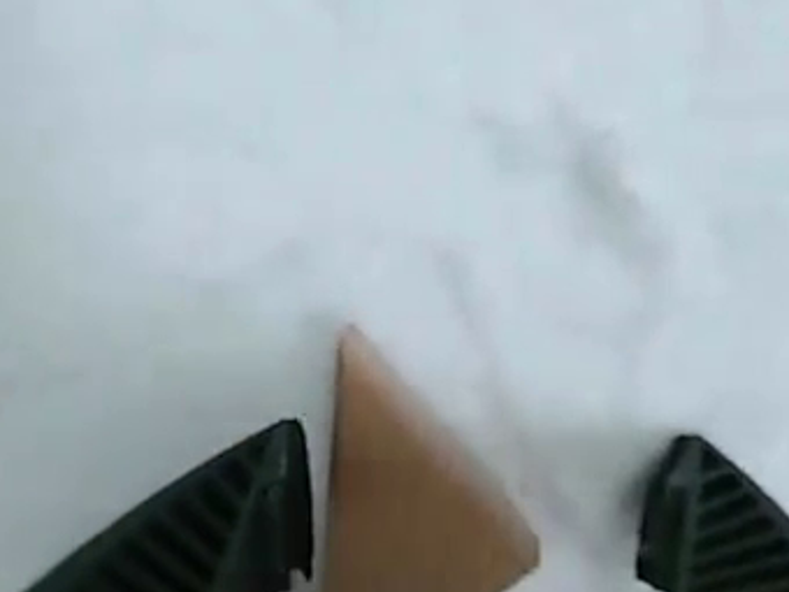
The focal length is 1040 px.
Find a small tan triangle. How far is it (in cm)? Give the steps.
Location: (404, 532)
Edge pixels: (325, 520), (533, 534)
Apparent size = sqrt((533 - 325)**2 + (534 - 520)**2) = 208 px
True size ~ 2.7 cm
Distance = focal length * true size / apparent size = 1040 * 2.7 / 208 = 13.5 cm
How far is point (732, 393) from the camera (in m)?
0.126
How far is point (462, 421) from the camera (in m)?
0.130
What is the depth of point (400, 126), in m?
0.119
